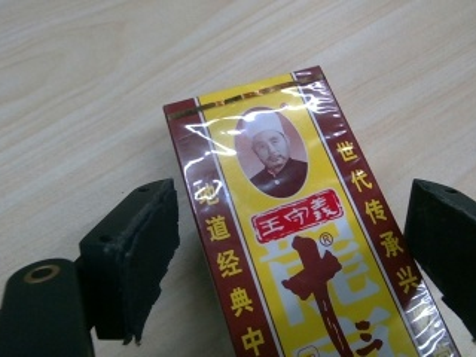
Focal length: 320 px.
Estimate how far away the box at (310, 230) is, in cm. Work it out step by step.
Physical span ≈ 5.8 cm
Opposite edges: (209, 261), (387, 207)
Apparent span = √((387 − 209)² + (261 − 207)²) = 186 px
Depth = focal length × physical span ÷ apparent span = 320 × 5.8 ÷ 186 = 10.0 cm
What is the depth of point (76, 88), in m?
0.138
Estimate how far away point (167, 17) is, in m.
0.153
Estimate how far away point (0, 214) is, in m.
0.118
